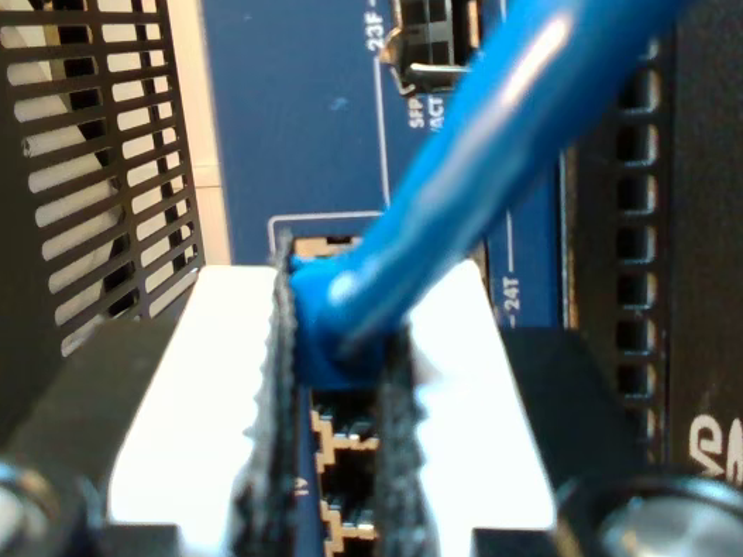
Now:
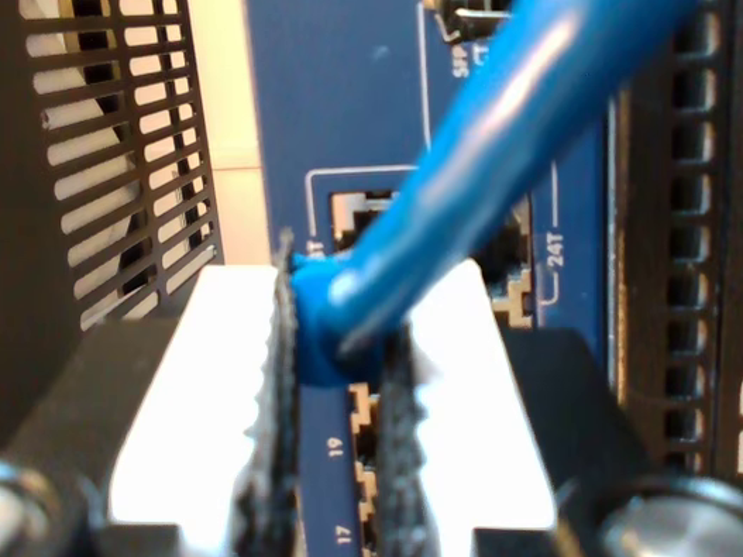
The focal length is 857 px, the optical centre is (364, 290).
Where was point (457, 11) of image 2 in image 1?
[412, 66]
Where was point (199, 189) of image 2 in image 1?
[183, 212]
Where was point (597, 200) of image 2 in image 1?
[550, 246]
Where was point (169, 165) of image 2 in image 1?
[153, 189]
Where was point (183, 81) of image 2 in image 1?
[167, 105]
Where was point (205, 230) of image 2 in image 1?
[188, 253]
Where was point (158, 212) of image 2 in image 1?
[141, 236]
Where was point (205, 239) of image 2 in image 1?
[188, 261]
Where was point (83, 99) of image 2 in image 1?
[66, 125]
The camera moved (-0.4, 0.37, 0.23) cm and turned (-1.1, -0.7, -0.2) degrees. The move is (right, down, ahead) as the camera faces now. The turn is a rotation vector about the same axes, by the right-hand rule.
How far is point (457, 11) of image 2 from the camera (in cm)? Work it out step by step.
Match in image 1: (412, 66)
Lens distortion: small
With the camera's turn undone = (412, 66) rotated by (1.1, 0.7, 0.2) degrees = (424, 48)
Disparity in y = 48 − 11 = 37 px
Pixels from centre = 48 − 290 = -242 px
Depth = (focal length × move down − pixels from centre × move ahead) / disparity = (857 × 0.37 − (-242) × 0.23) / 37 = (317.09 − (-55.66)) / 37 = 372.75 / 37 = 10.1 cm
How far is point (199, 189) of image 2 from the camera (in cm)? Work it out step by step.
Match in image 1: (183, 212)
Lens distortion: small
With the camera's turn undone = (183, 212) rotated by (1.1, 0.7, 0.2) degrees = (194, 195)
Disparity in y = 195 − 189 = 6 px, too small to triangulate
Depth ≈ 53.6 cm
